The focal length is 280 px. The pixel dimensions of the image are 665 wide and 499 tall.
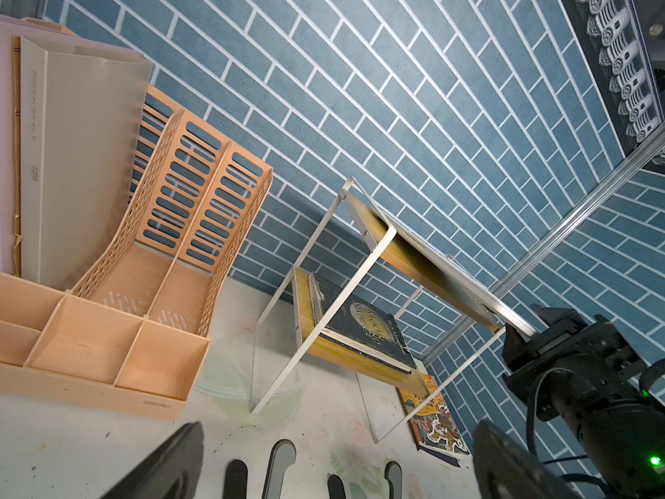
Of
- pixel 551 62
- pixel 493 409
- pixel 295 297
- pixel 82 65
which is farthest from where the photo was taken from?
pixel 493 409

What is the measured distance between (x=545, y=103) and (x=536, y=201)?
24.4 centimetres

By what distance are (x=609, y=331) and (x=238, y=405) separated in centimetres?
46.0

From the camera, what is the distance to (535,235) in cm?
82.6

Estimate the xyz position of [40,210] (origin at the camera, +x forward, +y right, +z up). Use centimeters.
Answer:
(27.5, -27.9, 3.5)

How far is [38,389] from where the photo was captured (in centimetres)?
29.5

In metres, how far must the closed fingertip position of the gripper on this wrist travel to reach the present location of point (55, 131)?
0.340

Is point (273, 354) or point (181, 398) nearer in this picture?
point (181, 398)

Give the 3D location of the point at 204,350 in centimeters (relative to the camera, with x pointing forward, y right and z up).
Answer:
(36.9, -16.8, -12.5)

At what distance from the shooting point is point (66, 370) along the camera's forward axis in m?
0.312

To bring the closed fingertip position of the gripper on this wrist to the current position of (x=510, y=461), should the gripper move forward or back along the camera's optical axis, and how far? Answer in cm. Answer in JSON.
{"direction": "back", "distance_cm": 2.6}

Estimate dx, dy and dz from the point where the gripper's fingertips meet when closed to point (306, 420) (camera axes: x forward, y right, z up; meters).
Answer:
(0.395, -0.048, -0.231)

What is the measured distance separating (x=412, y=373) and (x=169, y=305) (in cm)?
44.8

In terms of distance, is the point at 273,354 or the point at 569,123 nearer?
the point at 273,354

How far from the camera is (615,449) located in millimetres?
176

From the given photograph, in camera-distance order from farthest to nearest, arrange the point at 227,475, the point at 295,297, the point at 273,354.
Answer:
the point at 273,354 → the point at 295,297 → the point at 227,475

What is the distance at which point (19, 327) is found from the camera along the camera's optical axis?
11.13 inches

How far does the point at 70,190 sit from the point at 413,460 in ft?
2.347

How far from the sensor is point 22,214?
0.916 feet

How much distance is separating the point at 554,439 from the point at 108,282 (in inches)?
39.15

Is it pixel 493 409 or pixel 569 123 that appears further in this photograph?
pixel 493 409

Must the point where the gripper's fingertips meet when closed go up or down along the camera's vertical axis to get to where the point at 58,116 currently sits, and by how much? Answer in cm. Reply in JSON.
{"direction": "up", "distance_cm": 16.5}

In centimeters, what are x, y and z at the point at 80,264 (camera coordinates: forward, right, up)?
(38.2, -33.8, -2.0)

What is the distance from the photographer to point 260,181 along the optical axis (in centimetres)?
52.4

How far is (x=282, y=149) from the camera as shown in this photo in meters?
0.576

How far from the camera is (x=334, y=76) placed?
53.4cm

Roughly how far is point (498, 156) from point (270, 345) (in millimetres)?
679
